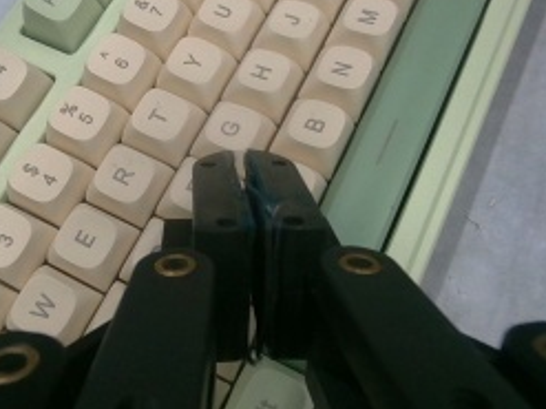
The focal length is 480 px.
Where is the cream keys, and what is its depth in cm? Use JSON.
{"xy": [160, 124], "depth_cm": 12.6}
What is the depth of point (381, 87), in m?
0.13
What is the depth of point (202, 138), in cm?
12.5
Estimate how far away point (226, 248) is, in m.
0.08
